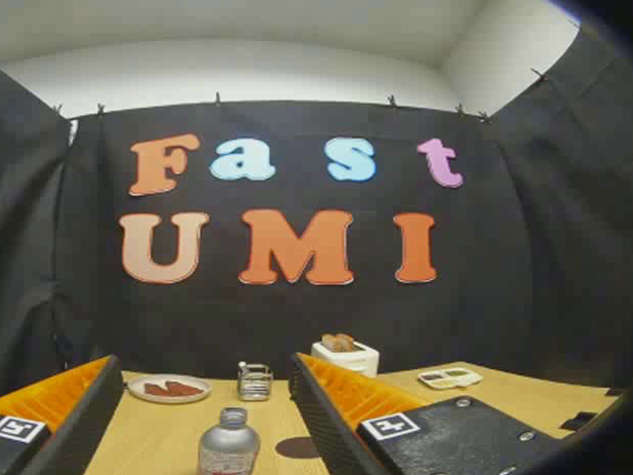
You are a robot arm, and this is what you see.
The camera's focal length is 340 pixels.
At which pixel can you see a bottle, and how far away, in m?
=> (228, 454), 0.283 m
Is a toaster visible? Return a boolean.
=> true
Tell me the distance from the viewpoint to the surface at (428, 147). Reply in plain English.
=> Depth: 1.208 m.
